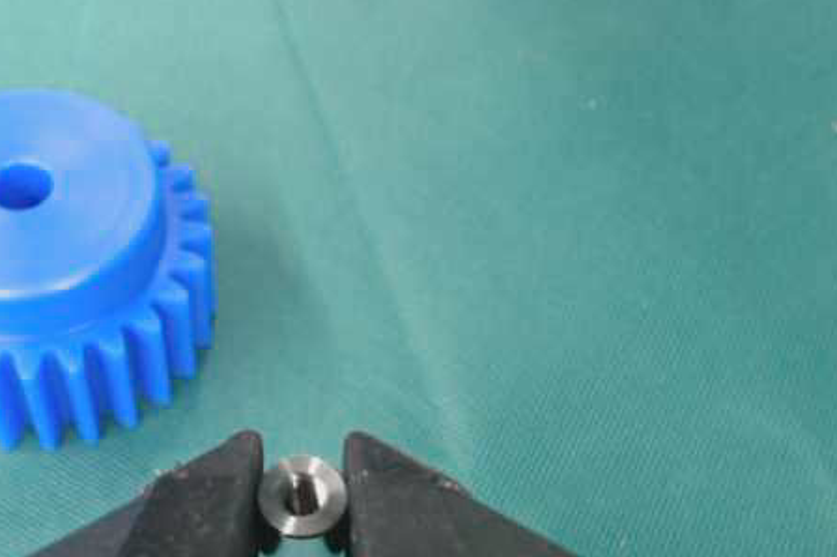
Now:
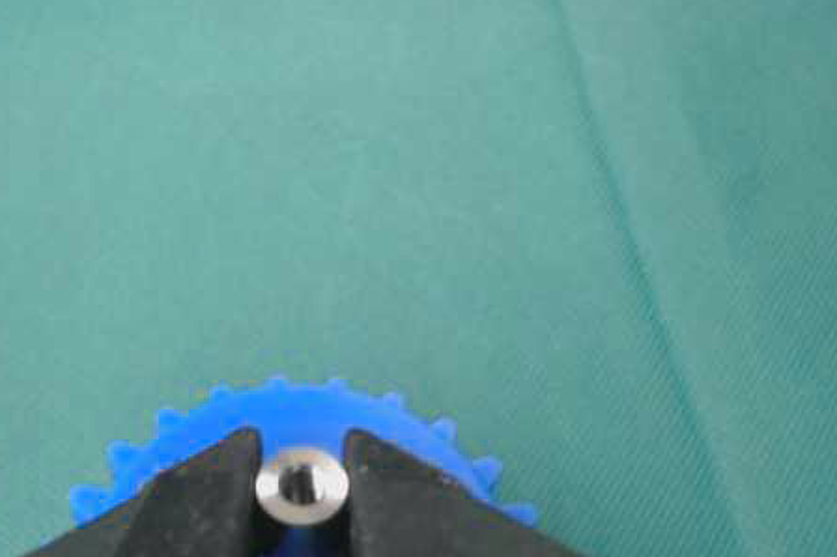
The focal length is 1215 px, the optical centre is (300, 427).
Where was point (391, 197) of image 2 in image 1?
[115, 19]
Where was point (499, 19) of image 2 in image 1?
out of view
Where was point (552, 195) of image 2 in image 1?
[233, 8]
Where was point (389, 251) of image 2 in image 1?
[114, 53]
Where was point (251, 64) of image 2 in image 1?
out of view
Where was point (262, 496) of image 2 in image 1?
moved
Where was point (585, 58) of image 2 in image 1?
out of view
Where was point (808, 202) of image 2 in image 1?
out of view
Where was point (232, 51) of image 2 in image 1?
out of view
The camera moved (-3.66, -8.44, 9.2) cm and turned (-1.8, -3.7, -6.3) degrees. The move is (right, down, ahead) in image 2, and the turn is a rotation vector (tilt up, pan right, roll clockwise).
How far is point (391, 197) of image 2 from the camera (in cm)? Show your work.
Match in image 1: (115, 19)
Lens distortion: small
Corrected for the turn = (115, 19) rotated by (1.8, 3.7, 6.3) degrees = (241, -35)
Disparity in y = -35 - 197 = -232 px
Pixels from centre = -35 - 427 = -462 px
Depth = (focal length * move down - pixels from centre * move ahead) / disparity = (1215 * (-8.44) - (-462) * 9.2) / (-232) = (-10254.6 - (-4250.4)) / (-232) = -6004.2 / (-232) = 25.9 cm
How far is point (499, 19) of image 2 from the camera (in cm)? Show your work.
Match in image 1: out of view, so can't triangulate
Depth ~ 28.4 cm
